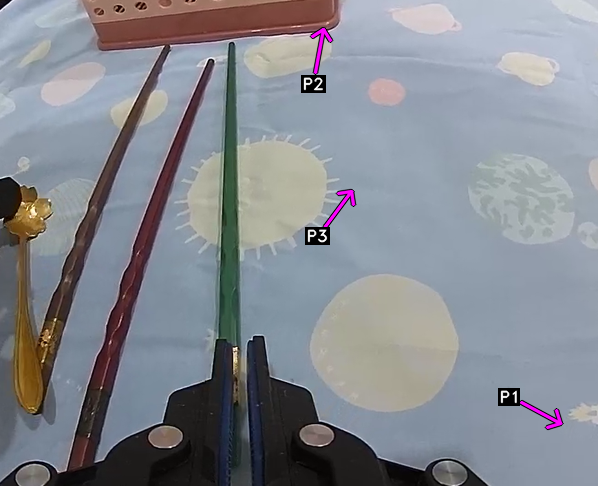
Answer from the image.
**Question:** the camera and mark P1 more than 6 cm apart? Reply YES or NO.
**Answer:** YES

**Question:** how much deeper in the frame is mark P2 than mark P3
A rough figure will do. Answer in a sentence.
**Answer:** From the camera, mark P2 is more distant than mark P3 by 7 cm.

